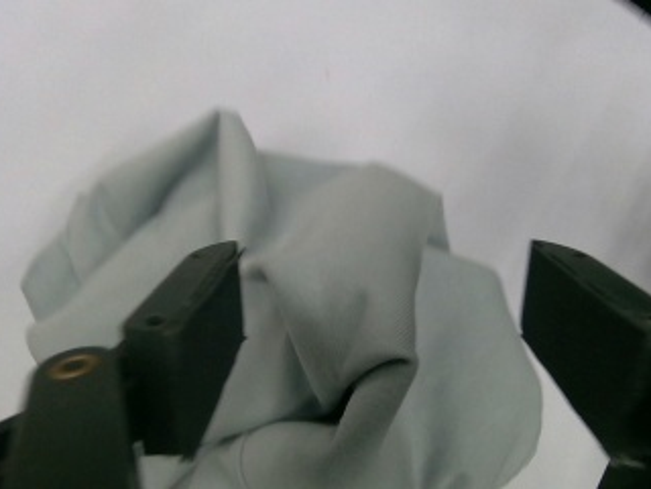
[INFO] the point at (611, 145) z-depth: 302 millimeters.
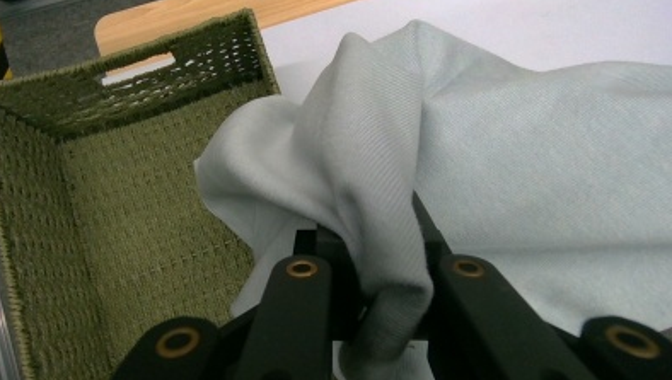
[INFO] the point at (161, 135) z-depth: 423 millimeters.
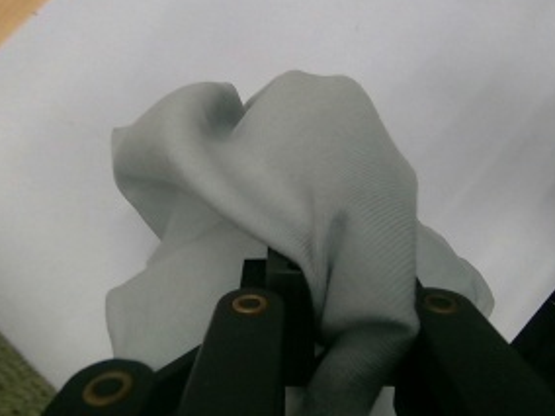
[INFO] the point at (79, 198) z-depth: 358 millimeters.
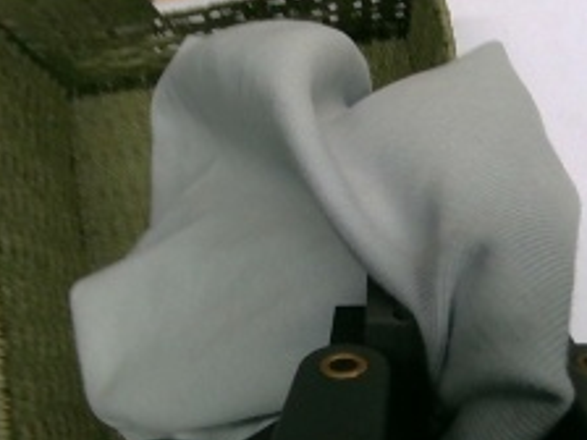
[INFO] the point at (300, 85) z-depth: 102 millimeters.
